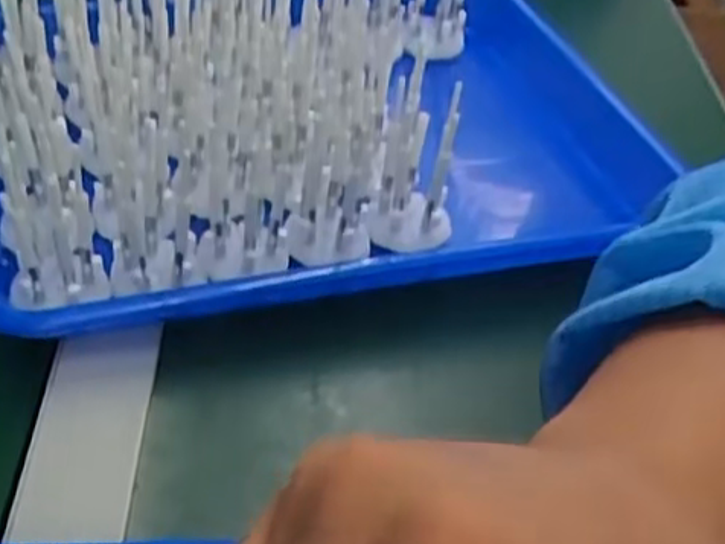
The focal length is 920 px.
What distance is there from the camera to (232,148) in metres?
0.434

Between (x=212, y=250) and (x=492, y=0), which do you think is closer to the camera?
(x=212, y=250)

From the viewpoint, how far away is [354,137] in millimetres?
444

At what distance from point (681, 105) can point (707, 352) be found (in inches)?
28.06

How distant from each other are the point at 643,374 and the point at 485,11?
0.381 metres

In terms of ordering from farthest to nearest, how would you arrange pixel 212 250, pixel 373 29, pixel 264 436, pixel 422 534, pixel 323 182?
1. pixel 373 29
2. pixel 323 182
3. pixel 212 250
4. pixel 264 436
5. pixel 422 534

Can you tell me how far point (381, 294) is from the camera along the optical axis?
16.04 inches

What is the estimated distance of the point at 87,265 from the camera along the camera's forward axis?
36.0 centimetres

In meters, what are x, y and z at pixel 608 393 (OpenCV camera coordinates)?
(0.065, 0.033, 0.251)

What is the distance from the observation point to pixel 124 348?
1.188 feet

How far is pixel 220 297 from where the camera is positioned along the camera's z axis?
0.354m

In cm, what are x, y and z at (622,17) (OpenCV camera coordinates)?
(20.8, -20.2, 80.2)

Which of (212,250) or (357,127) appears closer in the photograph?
(212,250)

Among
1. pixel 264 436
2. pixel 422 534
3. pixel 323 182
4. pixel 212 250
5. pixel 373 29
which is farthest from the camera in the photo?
pixel 373 29

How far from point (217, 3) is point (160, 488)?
11.03 inches

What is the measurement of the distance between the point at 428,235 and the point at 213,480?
6.22 inches

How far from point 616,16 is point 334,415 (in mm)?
555

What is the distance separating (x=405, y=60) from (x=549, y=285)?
0.187 meters

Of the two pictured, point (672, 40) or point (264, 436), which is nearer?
point (264, 436)

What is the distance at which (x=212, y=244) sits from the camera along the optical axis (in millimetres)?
382

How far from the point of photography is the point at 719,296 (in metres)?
0.258

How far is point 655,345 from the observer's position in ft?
0.868

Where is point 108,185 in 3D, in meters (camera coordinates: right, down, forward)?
(-0.108, -0.036, 0.394)
